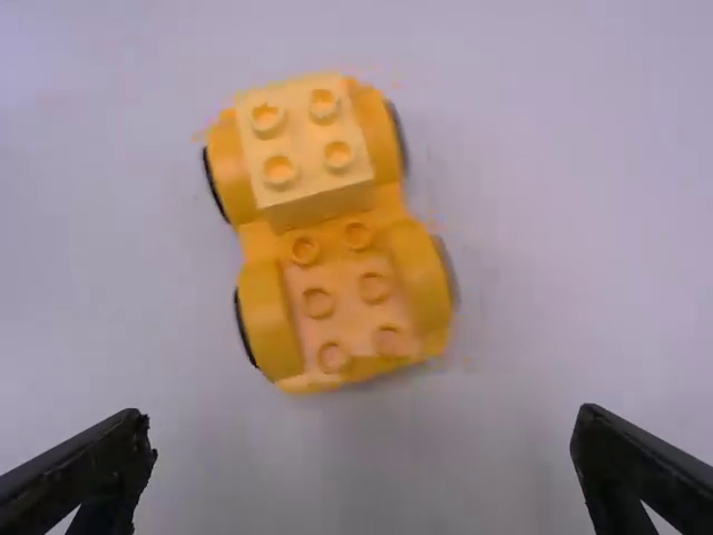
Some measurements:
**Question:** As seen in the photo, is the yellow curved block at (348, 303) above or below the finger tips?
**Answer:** above

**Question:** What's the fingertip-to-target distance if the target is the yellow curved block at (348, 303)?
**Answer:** 0.040 m

